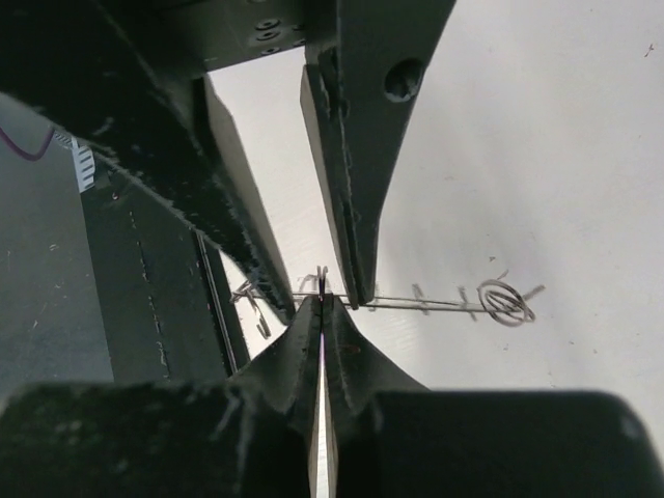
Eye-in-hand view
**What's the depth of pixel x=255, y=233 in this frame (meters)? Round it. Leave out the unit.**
0.11

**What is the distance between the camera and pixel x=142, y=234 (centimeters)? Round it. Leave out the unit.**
48

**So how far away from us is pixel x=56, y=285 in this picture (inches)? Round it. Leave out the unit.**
20

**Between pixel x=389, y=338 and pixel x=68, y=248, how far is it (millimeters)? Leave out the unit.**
380

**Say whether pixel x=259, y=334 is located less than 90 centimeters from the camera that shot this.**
yes

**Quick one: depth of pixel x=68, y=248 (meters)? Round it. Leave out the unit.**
0.51

